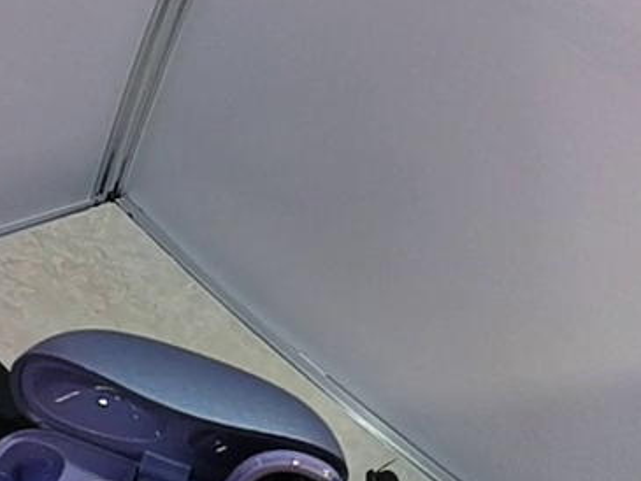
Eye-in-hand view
Along the viewing direction, how far away is pixel x=411, y=255? [millimetres] Leave out the unit.
643
Along the viewing direction, how far away is pixel x=223, y=278? [millimetres] Leave out the unit.
786
Along the viewing direction, how far away is pixel x=634, y=337? [millimetres] Leave out the unit.
541
Along the viewing direction, how far away is pixel x=629, y=225? [millimetres] Leave out the unit.
516
Along the viewing direction, how far away is pixel x=81, y=315? [millimetres] Leave out the unit.
625
Along the viewing direction, how far away is pixel x=338, y=390? [millimetres] Leave out the unit.
724
How far away does pixel x=378, y=148 sit from the point where this was shot? [millimetres] Leave out the unit.
627
how far is it pixel x=411, y=255 to pixel x=81, y=315
[millimetres] Leave out the unit.
368
